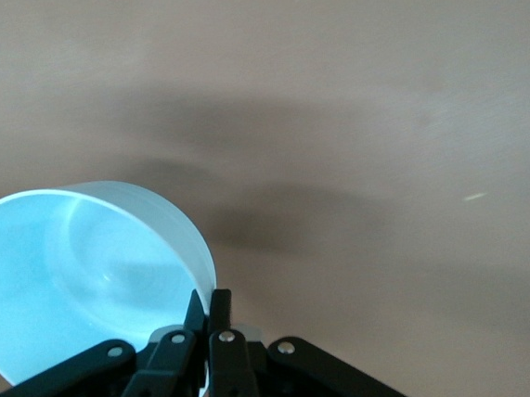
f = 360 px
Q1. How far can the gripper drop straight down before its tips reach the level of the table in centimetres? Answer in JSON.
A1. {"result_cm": 10.8}

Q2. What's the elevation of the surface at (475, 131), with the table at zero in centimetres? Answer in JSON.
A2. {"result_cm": 0.0}

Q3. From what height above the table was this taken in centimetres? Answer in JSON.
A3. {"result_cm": 25.4}

